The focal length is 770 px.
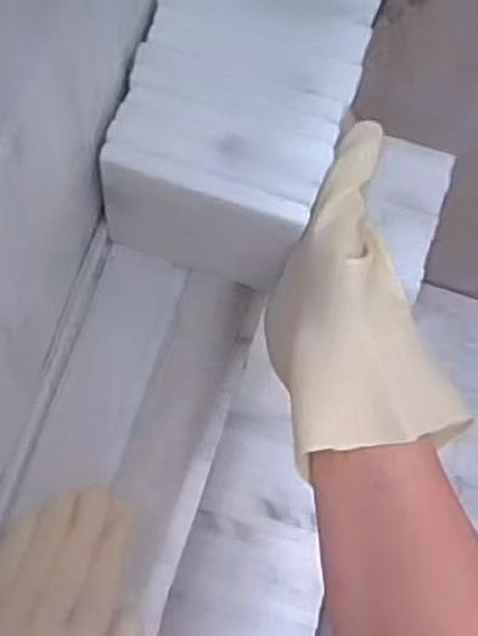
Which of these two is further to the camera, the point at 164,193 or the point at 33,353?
the point at 164,193

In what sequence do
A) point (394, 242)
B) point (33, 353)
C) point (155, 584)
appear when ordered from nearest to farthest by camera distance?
1. point (33, 353)
2. point (155, 584)
3. point (394, 242)

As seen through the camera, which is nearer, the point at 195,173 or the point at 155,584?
the point at 195,173

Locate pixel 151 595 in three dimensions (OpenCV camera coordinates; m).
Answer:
(-0.048, 0.151, 0.418)

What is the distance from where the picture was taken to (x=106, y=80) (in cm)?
33.1

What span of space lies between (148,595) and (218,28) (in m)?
0.296

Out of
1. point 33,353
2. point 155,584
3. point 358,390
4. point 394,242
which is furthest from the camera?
point 394,242

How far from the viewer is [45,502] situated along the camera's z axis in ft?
1.354

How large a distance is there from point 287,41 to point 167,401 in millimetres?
203

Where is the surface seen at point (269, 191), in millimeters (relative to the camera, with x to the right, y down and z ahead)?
(14, -58, 354)

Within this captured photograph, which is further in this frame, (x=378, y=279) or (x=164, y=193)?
(x=164, y=193)

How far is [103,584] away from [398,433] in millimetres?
175

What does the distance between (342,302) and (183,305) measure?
12.2 centimetres

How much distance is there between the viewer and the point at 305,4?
1.196ft

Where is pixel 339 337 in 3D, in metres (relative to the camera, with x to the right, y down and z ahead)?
(0.044, 0.008, 0.344)

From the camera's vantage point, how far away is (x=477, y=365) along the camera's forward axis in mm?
751

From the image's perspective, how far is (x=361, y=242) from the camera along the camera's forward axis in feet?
1.174

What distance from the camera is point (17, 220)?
28.0cm

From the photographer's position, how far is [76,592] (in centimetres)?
39.1

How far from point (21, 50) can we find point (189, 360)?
0.240 metres

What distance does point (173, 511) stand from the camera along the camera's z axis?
428 mm

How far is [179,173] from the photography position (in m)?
0.355

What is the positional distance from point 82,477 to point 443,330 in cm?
43.2
